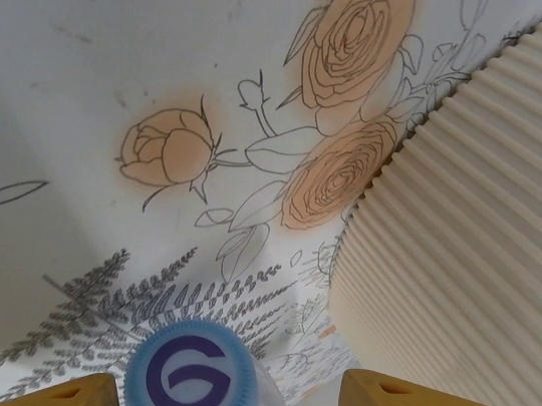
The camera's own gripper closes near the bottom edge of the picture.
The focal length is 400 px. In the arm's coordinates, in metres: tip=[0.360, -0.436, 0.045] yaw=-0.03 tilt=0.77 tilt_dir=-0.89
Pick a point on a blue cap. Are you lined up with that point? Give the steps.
Blue cap: pixel (191, 380)
Where the gripper would land, going straight down: (227, 387)
Offset right in the picture ≈ -0.007 m
Offset up in the picture ≈ 0.005 m
Picture right, in the arm's axes = (cos(yaw), sin(yaw)) = (cos(-0.03), sin(-0.03)) = (1.000, -0.030)
Picture up, in the arm's axes = (-sin(yaw), cos(yaw)) = (0.030, 1.000)
Move = offset right × picture right + offset up × picture up = -0.007 × (1.000, -0.030) + 0.005 × (0.030, 1.000) = (-0.007, 0.005) m
Target = tip + move = (0.360, -0.436) + (-0.007, 0.005) = (0.353, -0.431) m
Distance to move = √((-0.007)² + 0.005²) = 0.009 m
Lined up (within 0.02 m)? 0.009 < 0.02, so yes
